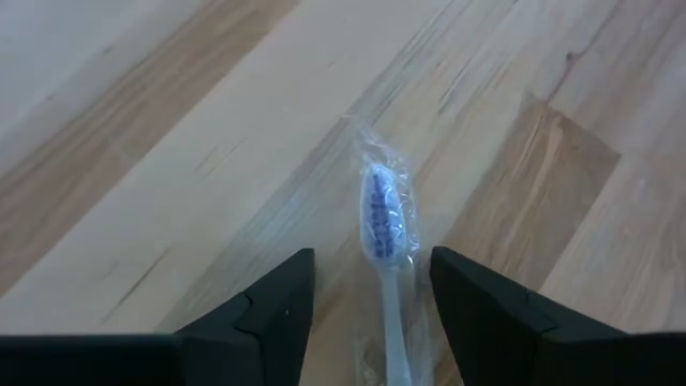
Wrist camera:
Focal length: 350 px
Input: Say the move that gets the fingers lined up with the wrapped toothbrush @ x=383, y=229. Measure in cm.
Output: 0.1 centimetres right, 1.3 centimetres up
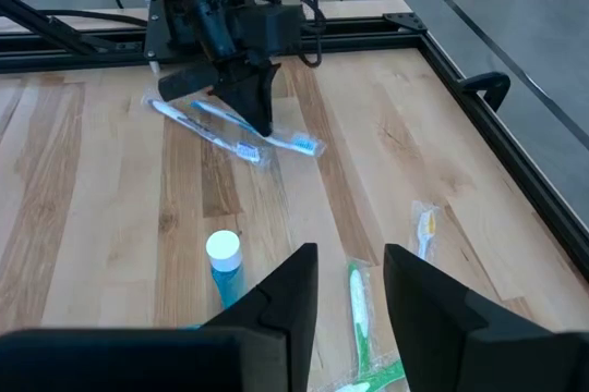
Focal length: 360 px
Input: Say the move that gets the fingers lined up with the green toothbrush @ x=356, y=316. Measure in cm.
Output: 2.2 centimetres right, 14.5 centimetres down
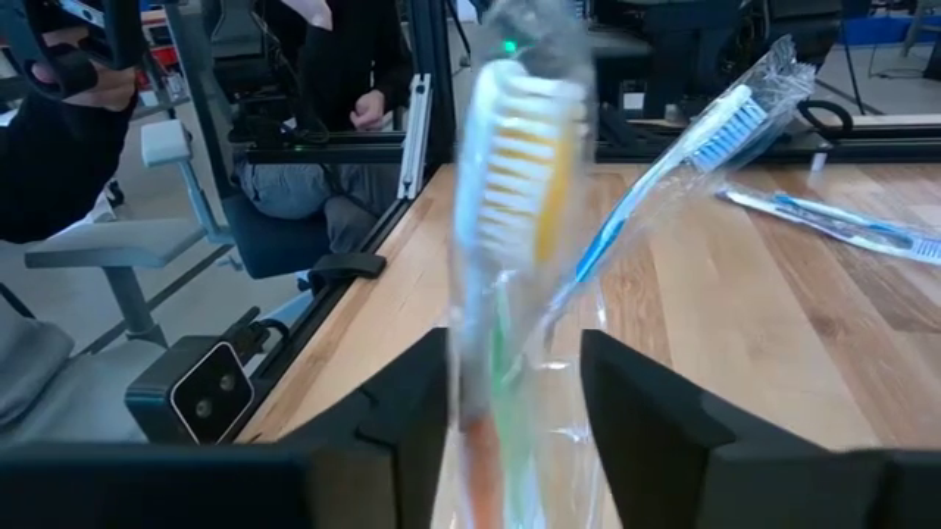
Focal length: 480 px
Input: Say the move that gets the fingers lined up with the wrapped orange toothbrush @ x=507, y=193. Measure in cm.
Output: 0.3 centimetres left, 3.5 centimetres up
